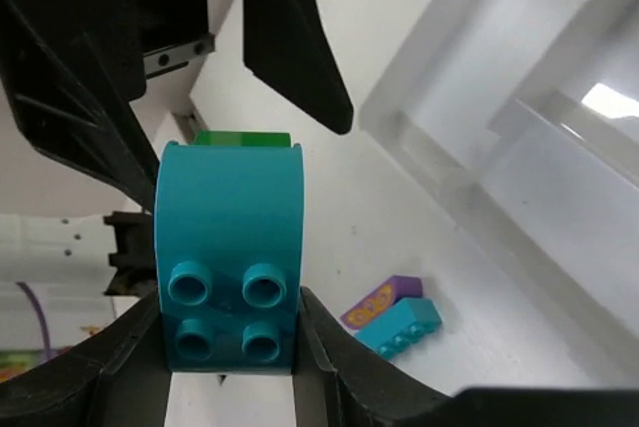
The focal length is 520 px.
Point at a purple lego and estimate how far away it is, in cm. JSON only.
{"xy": [399, 287], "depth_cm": 38.4}
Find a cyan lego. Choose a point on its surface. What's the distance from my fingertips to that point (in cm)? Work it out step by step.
Where the fingertips would meet: pixel (233, 294), depth ≈ 14.9 cm
Cyan lego: pixel (229, 217), depth ≈ 11.0 cm
Forward = object depth − fingertip depth = 11.0 − 14.9 = -3.9 cm
Right of the fingertips ≈ 0.1 cm
Down from the fingertips ≈ -2.1 cm
Total distance = √(forward² + right² + down²) = √((-3.9)² + 0.1² + (-2.1)²) = 4.4 cm
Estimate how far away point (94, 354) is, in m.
0.092
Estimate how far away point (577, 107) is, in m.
0.318
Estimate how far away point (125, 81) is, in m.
0.230
